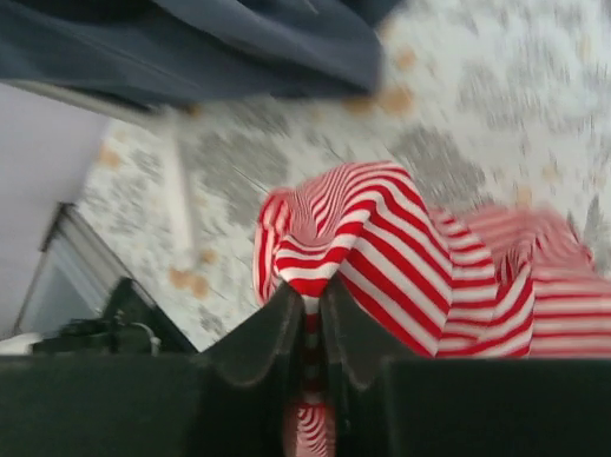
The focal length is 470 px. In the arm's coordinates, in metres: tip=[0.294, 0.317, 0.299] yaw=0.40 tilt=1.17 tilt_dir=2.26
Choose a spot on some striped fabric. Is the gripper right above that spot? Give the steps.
Striped fabric: pixel (412, 278)
Spot straight below the gripper: (508, 302)
Offset right in the image ≈ 0.028 m (as if seen from straight overhead; perspective puts the point's pixel left of the landing spot)
Offset up in the image ≈ 0.000 m
Image right, in the arm's axes = (cos(yaw), sin(yaw)) = (cos(0.40), sin(0.40)) = (0.921, 0.389)
Image up, in the arm's axes = (-sin(yaw), cos(yaw)) = (-0.389, 0.921)
Move = offset right × image right + offset up × image up = 0.028 × (0.921, 0.389) + 0.000 × (-0.389, 0.921) = (0.026, 0.011) m
Goal = tip + move = (0.294, 0.317) + (0.026, 0.011) = (0.320, 0.328) m
Distance to move = √(0.026² + 0.011²) = 0.028 m
Lined up (within 0.02 m)? 0.028 ≥ 0.02, so no
